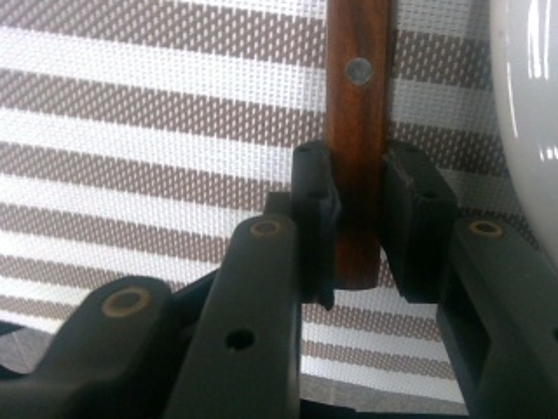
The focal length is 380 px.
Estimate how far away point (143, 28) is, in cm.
9.8
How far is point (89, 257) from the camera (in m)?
0.135
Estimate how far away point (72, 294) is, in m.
0.144
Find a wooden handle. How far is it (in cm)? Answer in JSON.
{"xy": [358, 18], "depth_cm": 8.4}
